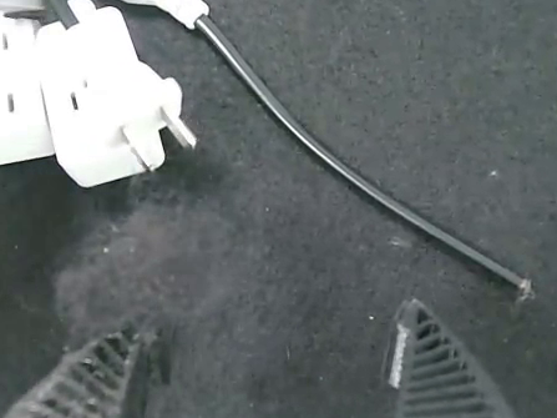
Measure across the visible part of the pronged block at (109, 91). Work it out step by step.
Actual size: about 5.6 cm
Opposite edges: (85, 2), (133, 175)
Apparent size = sqrt((133 - 85)^2 + (175 - 2)^2) = 180 px
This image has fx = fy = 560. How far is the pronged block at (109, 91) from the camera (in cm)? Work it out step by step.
Distance from the camera = focal length * actual size / apparent size = 560 * 5.6 / 180 = 17.4 cm
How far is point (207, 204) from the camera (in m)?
0.177
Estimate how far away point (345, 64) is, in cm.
18.1
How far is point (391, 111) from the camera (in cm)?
17.7
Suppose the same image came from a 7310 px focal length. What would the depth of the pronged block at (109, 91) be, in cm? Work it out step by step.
Distance from the camera = focal length * actual size / apparent size = 7310 * 5.6 / 180 = 227.4 cm
